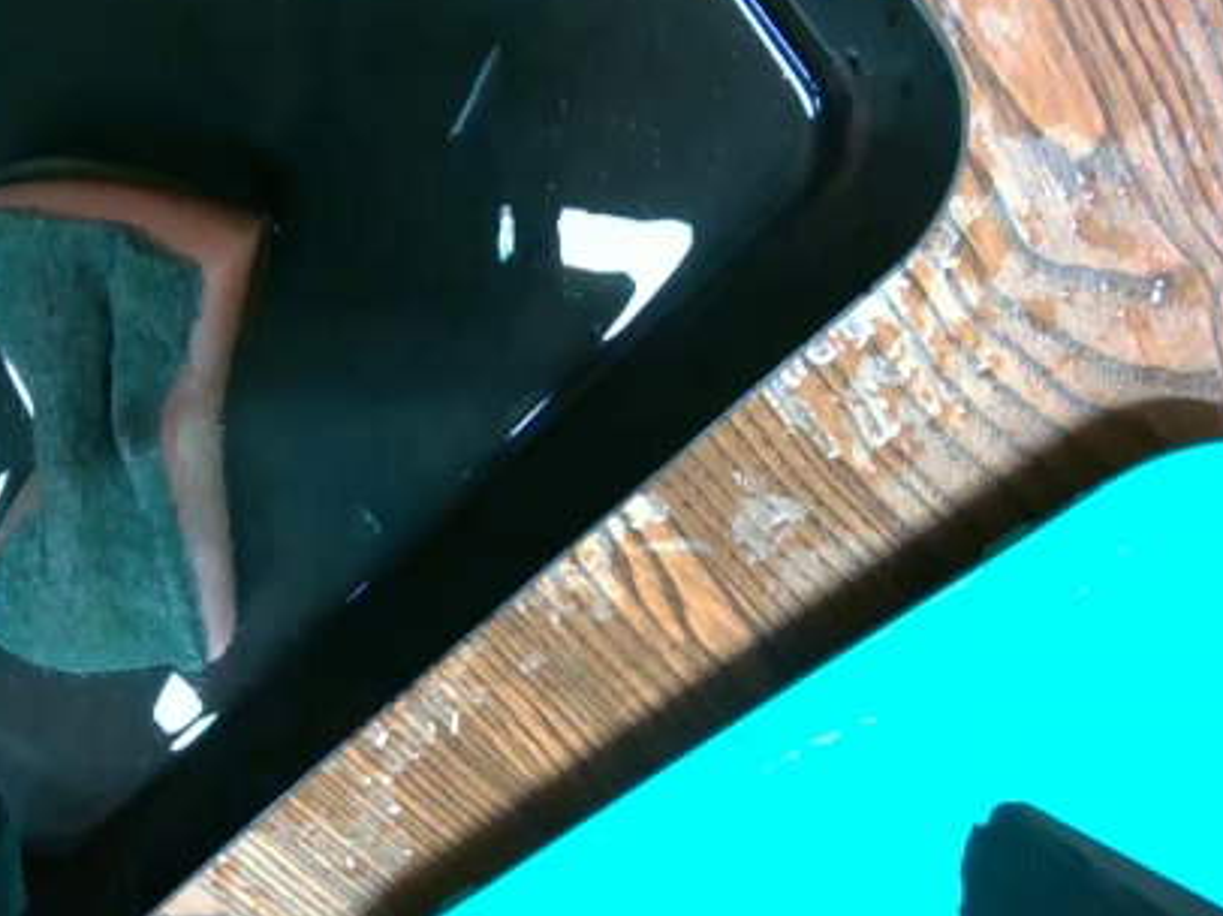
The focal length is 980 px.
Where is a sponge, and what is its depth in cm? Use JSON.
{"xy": [100, 266], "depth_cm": 16.1}
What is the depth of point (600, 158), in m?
0.190
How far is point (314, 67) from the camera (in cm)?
17.9
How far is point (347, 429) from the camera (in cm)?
20.9
